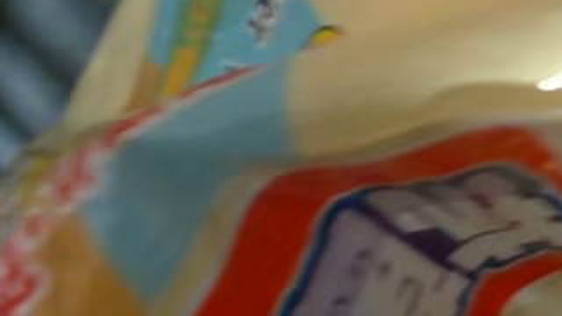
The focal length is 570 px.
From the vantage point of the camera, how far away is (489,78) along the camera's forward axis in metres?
0.085

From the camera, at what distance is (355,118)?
88 millimetres

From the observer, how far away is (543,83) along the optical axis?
0.280 ft

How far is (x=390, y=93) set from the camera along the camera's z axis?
0.282 ft

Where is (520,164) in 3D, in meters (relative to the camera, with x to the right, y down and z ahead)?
(0.038, 0.001, 0.088)

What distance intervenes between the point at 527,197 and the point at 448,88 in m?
0.021

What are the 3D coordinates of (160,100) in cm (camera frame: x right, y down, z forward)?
(-2.0, -0.9, 9.5)

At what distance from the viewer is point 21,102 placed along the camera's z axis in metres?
0.102

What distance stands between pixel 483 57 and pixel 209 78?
1.66 inches

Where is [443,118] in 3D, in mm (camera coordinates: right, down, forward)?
(25, -6, 88)

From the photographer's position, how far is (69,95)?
0.099m

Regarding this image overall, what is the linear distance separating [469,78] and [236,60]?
0.036 metres

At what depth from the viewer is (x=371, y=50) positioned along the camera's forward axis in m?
0.084

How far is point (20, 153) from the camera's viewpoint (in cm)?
10.9

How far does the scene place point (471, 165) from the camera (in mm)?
88
